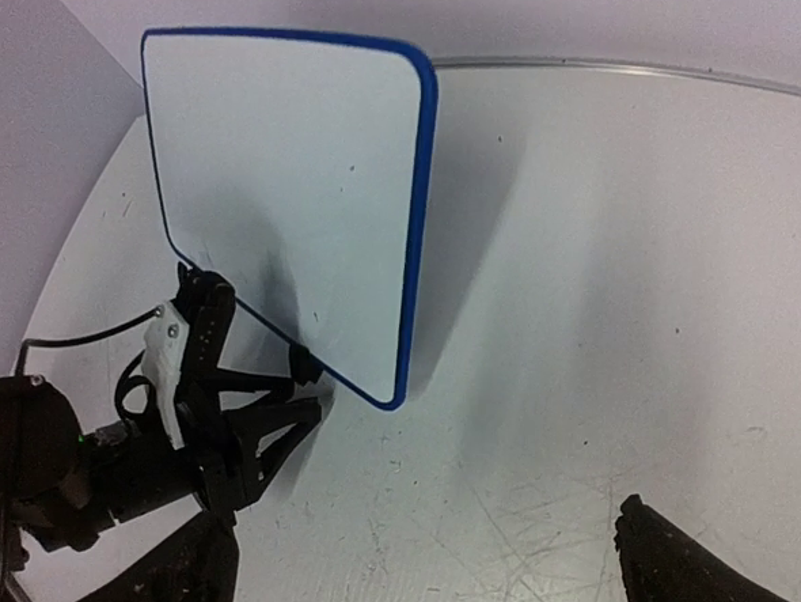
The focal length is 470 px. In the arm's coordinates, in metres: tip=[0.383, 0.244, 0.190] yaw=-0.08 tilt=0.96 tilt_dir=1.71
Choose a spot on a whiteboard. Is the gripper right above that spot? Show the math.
Whiteboard: at (291, 136)
Where the gripper would land: (521, 528)
Error right in the picture ~ -0.084 m
Error up in the picture ~ 0.187 m
Picture right, in the arm's axes = (cos(yaw), sin(yaw)) = (cos(-0.08), sin(-0.08)) = (0.997, -0.080)
Picture up, in the arm's axes = (-sin(yaw), cos(yaw)) = (0.080, 0.997)
Move = error right * picture right + error up * picture up = -0.084 * (0.997, -0.080) + 0.187 * (0.080, 0.997) = (-0.069, 0.193) m
Target = tip + move = (0.383, 0.244) + (-0.069, 0.193) = (0.314, 0.437) m
Distance to move = sqrt((-0.069)**2 + 0.193**2) = 0.205 m
Lined up (within 0.02 m)? 0.205 >= 0.02, so no
